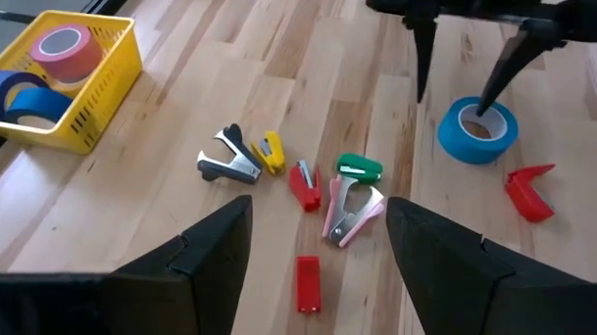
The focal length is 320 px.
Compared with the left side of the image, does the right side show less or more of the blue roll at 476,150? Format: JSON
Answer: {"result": "more"}
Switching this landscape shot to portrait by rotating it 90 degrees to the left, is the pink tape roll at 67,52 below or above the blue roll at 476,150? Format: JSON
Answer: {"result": "below"}
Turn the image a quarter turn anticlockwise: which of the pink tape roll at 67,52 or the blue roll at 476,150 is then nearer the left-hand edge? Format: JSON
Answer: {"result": "the pink tape roll"}
